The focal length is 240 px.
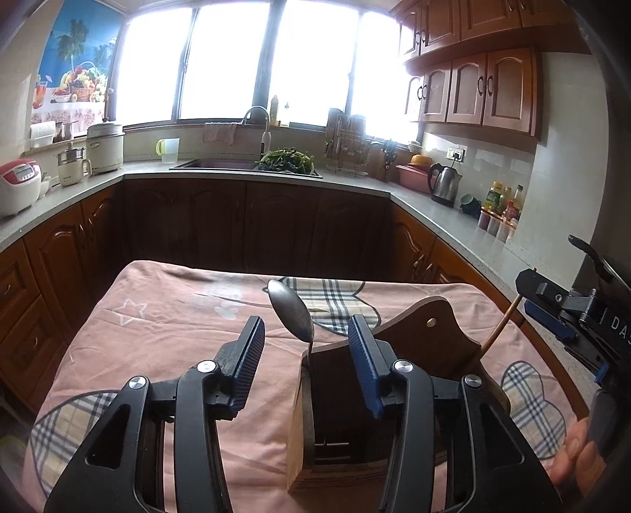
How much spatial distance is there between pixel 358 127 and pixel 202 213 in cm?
106.6

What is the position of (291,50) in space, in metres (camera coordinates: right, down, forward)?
(-0.092, -1.570, 1.333)

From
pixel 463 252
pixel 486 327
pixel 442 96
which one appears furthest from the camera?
pixel 442 96

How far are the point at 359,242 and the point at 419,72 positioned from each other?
128.2 cm

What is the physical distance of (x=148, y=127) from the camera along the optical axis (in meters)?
1.411

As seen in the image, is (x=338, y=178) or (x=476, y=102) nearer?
(x=476, y=102)

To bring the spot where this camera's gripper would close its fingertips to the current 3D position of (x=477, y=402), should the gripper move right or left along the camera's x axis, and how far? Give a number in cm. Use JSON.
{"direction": "right", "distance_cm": 5.7}

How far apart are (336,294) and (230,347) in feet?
1.118

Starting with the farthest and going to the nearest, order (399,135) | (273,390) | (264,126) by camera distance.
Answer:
(399,135) > (264,126) > (273,390)

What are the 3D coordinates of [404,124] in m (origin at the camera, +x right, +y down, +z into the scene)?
(0.809, -1.082, 1.622)

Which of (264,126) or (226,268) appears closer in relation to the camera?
(226,268)

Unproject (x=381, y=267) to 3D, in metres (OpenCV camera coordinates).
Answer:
(0.392, 0.043, 1.185)

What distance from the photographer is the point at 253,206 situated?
1147 millimetres

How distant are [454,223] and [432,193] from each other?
0.463 meters

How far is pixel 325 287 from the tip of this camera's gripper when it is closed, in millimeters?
304

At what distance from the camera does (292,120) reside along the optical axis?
5.219 ft

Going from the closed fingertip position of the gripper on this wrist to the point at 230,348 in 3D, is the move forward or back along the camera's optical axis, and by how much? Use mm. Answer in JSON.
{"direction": "back", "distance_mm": 39}

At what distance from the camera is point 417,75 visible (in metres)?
1.191

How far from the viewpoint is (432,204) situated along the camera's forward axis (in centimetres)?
112.6

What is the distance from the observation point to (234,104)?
1511 millimetres

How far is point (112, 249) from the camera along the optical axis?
0.982m

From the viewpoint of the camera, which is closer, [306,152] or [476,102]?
[476,102]

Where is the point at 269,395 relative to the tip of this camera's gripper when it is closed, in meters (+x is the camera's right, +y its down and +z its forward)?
(-0.038, 0.115, 0.105)

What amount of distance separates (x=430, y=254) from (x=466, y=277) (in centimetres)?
21.5

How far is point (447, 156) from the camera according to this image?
1.368m

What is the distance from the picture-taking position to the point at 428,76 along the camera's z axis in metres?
1.065

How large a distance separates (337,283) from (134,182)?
1187mm
